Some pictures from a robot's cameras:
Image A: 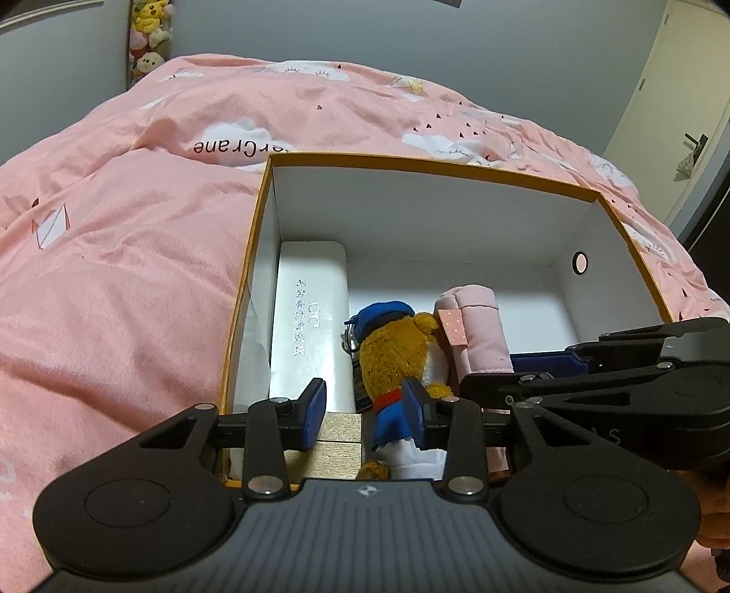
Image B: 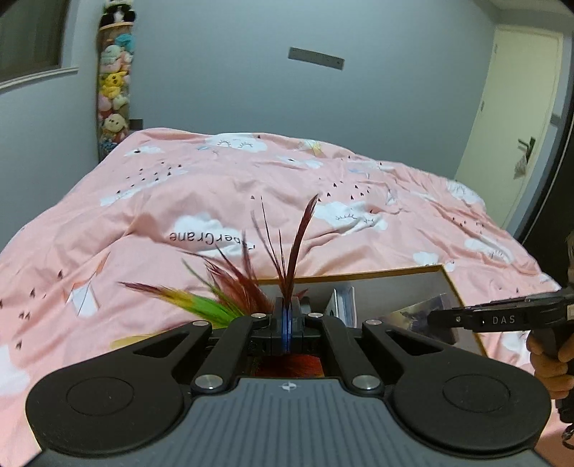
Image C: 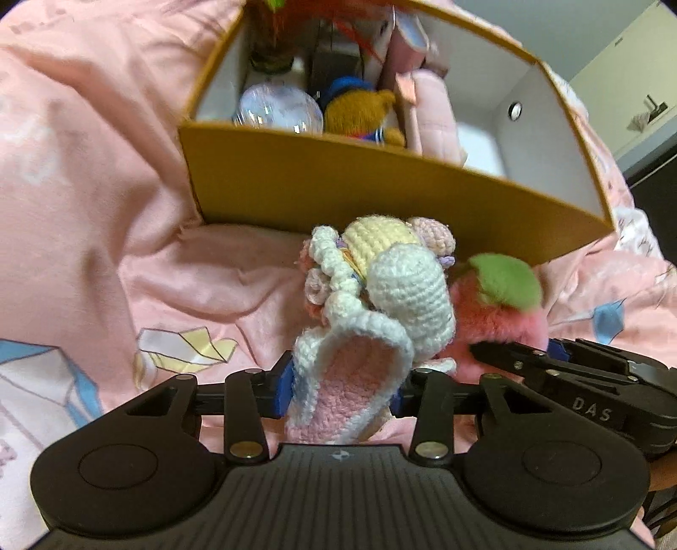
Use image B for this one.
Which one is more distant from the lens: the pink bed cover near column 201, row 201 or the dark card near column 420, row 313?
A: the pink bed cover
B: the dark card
A
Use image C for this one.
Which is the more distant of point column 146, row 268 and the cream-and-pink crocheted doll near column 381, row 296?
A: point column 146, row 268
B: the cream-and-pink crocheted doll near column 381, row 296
A
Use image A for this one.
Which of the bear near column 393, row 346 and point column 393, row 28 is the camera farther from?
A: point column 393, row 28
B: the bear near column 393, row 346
A
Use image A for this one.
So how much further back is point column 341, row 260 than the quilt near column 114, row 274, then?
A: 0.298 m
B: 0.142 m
B
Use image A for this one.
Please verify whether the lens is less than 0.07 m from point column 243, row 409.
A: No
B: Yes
A
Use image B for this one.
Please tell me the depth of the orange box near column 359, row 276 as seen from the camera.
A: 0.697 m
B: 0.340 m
B
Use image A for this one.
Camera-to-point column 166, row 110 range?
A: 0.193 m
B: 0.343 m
B
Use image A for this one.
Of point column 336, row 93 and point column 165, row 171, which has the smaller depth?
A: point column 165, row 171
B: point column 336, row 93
A
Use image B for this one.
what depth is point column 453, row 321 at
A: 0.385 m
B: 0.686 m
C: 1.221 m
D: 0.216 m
D
